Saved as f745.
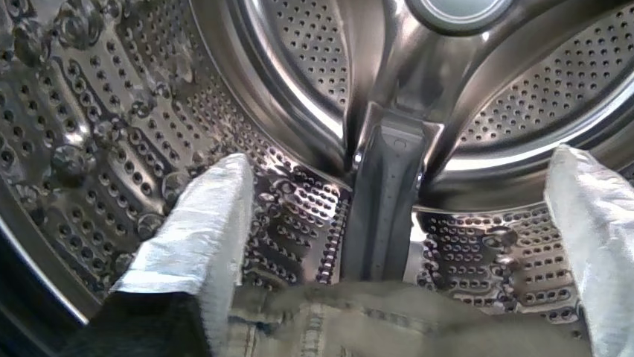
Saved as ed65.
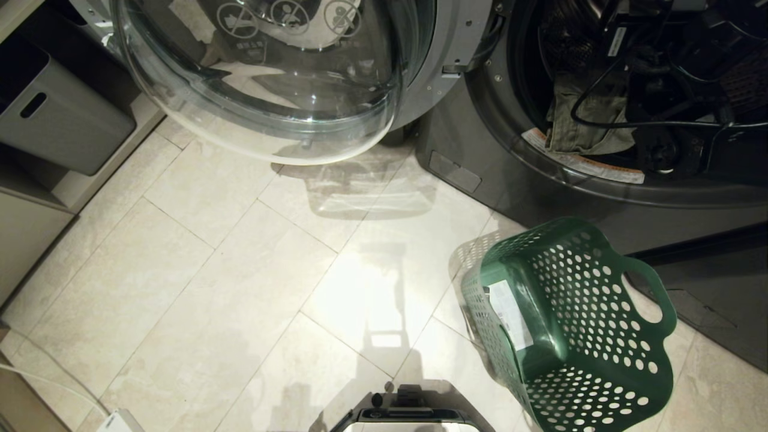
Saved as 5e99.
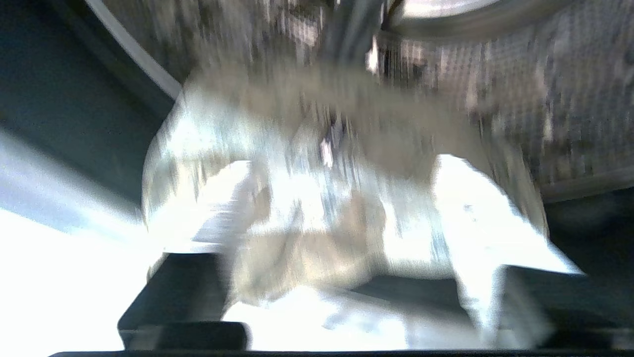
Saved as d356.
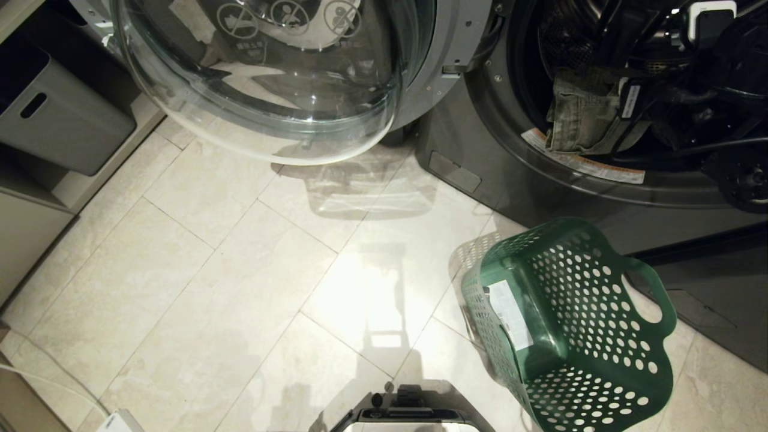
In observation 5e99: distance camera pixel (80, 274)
Looks like 51.7 cm.
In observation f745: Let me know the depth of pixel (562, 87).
53.7 cm or so.
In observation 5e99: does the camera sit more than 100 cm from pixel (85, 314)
nope
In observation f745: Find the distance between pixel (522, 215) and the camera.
Maybe 55.8 cm.
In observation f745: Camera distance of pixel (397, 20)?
51.8 cm.
